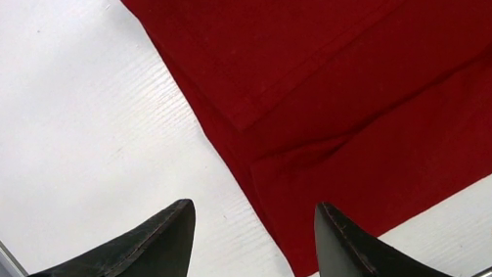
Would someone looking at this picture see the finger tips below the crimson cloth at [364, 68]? yes
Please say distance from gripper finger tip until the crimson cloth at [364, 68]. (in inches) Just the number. 6.4
